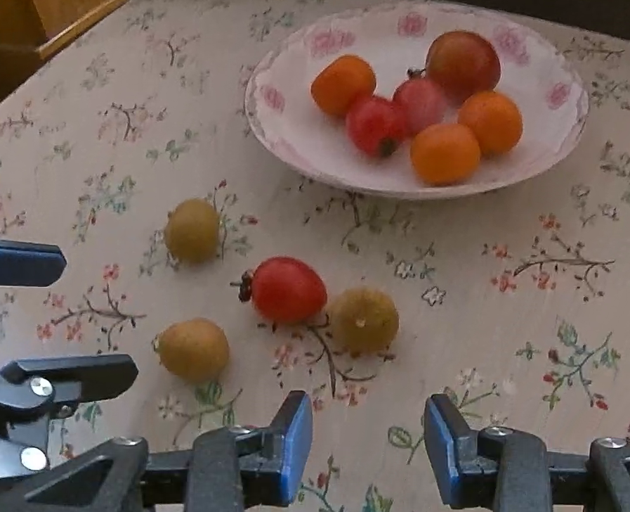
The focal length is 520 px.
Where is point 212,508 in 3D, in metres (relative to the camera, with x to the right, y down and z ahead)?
(-0.016, 0.036, 0.069)

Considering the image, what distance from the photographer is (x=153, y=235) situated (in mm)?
262

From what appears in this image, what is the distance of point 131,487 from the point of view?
0.242 ft

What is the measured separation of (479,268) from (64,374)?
17.1cm

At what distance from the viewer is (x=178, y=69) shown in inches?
14.24

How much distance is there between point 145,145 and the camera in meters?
0.310

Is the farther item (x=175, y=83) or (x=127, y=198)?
(x=175, y=83)

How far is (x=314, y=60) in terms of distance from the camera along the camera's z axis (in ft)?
1.014

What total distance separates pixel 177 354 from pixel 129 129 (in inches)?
7.46

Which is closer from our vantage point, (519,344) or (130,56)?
(519,344)

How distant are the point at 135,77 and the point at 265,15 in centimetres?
11.7

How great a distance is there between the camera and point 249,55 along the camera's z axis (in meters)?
0.359

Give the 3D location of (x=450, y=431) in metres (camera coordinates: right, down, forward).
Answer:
(0.029, 0.038, 0.106)

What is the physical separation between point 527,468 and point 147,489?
0.068 metres

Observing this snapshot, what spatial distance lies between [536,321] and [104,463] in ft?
0.576

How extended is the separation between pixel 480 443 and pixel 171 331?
135 millimetres

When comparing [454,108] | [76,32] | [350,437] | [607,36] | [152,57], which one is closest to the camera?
[350,437]

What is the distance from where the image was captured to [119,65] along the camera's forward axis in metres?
0.379

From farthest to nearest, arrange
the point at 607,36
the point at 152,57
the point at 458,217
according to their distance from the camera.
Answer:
the point at 152,57, the point at 607,36, the point at 458,217

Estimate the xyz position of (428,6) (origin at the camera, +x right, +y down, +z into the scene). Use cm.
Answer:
(7.1, -16.6, 31.2)

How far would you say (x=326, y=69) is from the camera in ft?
0.890

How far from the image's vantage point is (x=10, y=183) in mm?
308

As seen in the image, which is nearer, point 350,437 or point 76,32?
point 350,437
